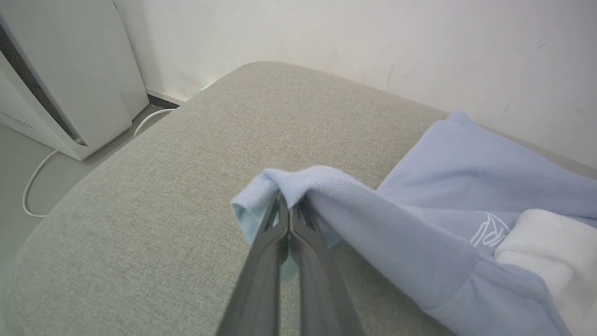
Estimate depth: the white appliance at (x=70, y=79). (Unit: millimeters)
559 millimeters
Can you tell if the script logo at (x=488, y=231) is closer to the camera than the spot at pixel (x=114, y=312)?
nope
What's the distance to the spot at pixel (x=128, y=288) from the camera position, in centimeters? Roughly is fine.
15 centimeters
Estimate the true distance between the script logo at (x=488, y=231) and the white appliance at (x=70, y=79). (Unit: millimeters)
882 millimeters
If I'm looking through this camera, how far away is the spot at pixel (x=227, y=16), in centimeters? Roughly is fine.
57 centimeters
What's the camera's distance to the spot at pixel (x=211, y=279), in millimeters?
161 millimeters
